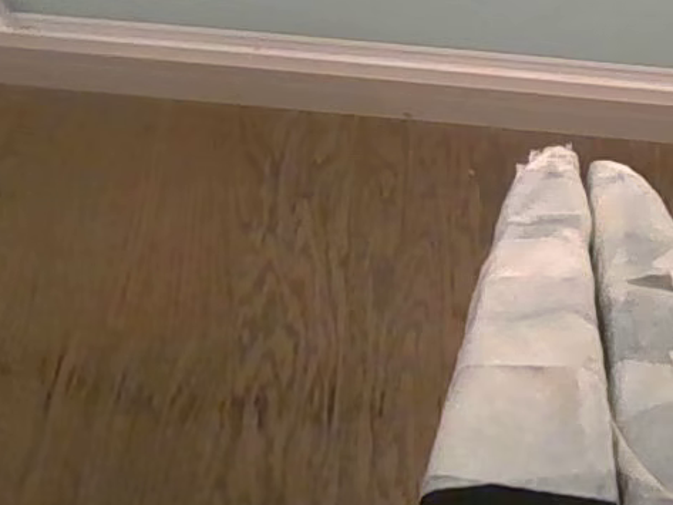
Question: how far is the floor track near column 576, row 97 from point column 300, row 6 in real life
Answer: 23.8 cm

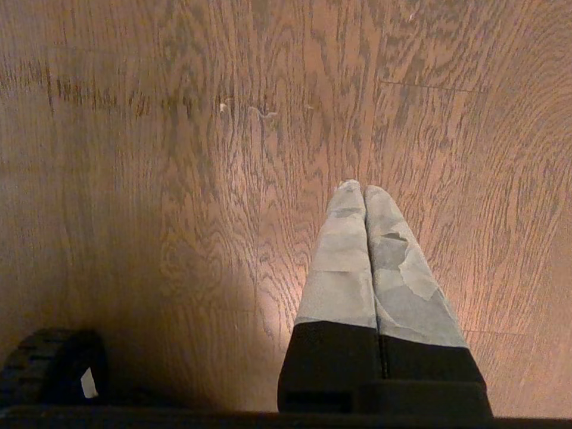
Question: how far is the brown wood floor near column 479, row 149 from point column 207, row 80 in real life
Answer: 33.8 cm

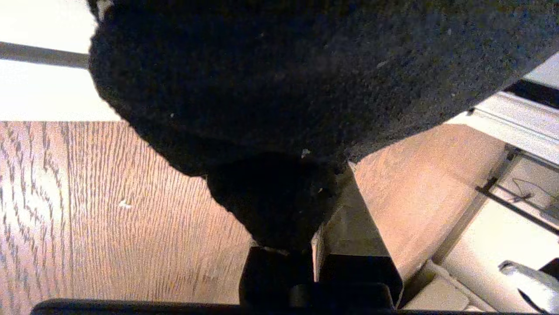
Question: how far is point column 8, row 162 from point column 101, row 232 in real life
Answer: 9.7 cm

